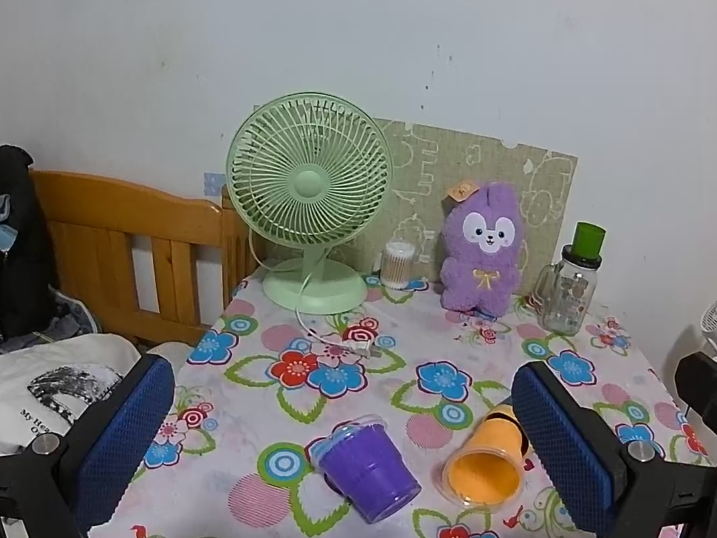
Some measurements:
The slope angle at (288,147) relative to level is 83 degrees.
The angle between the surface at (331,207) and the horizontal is 79 degrees.
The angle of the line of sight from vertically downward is 65 degrees.
